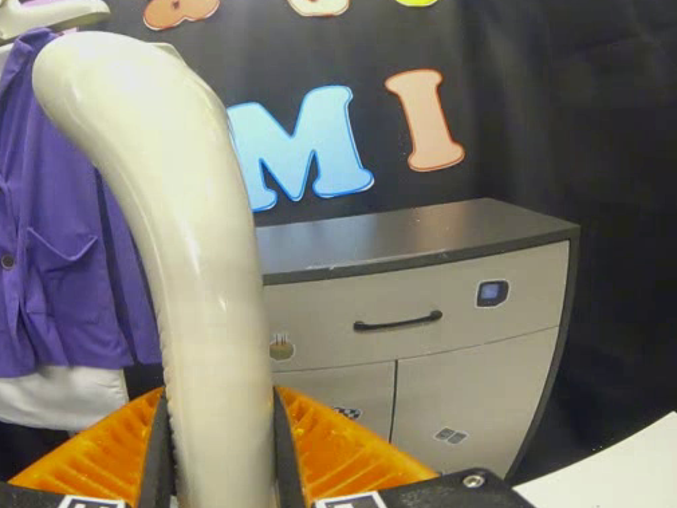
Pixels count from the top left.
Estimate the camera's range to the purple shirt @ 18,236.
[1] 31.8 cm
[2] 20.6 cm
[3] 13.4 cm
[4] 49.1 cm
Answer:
4
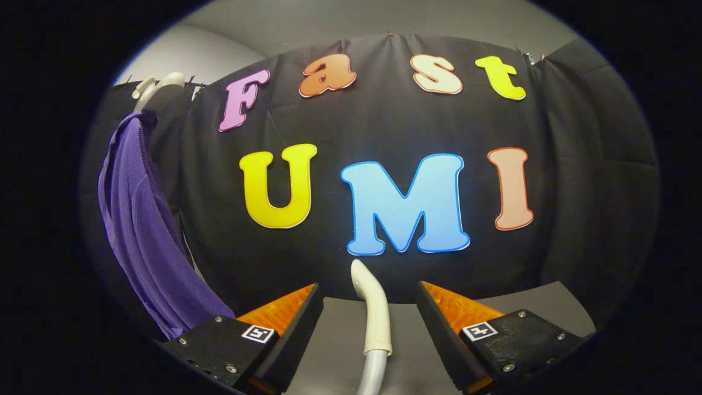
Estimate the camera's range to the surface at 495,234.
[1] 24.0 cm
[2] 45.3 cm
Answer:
2
